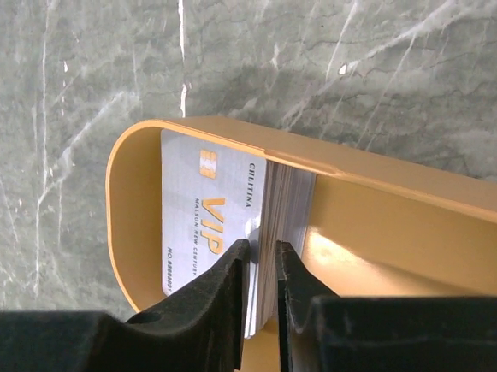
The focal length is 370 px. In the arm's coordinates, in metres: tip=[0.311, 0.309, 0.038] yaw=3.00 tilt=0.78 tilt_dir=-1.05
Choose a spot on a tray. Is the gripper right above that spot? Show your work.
Tray: at (423, 231)
Spot straight below the gripper: (263, 250)
Offset right in the image ≈ 0.055 m
Offset up in the image ≈ 0.010 m
Image right, in the arm's axes = (cos(yaw), sin(yaw)) = (cos(3.00), sin(3.00)) = (-0.990, 0.141)
Image up, in the arm's axes = (-sin(yaw), cos(yaw)) = (-0.141, -0.990)
Move = offset right × image right + offset up × image up = 0.055 × (-0.990, 0.141) + 0.010 × (-0.141, -0.990) = (-0.056, -0.002) m
Target = tip + move = (0.311, 0.309) + (-0.056, -0.002) = (0.255, 0.307) m
Distance to move = √((-0.056)² + (-0.002)²) = 0.056 m
Lined up (within 0.02 m)? 0.056 ≥ 0.02, so no
